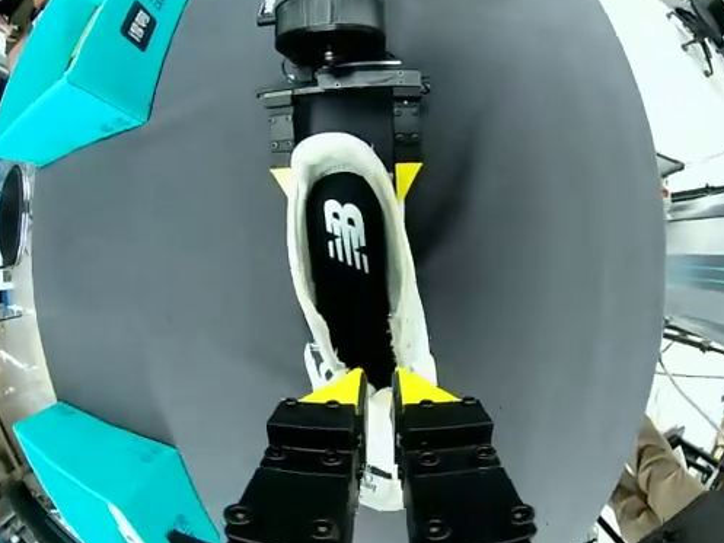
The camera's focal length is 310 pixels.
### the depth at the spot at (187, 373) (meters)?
Somewhere near 0.288 m.

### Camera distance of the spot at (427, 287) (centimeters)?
Roughly 27.2 cm.

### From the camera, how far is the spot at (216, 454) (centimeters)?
Estimated at 29.5 cm.

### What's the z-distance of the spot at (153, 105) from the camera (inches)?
The depth is 10.5 in.

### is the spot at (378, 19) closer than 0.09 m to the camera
no

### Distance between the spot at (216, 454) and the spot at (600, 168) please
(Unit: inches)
Best guess: 22.2 in.

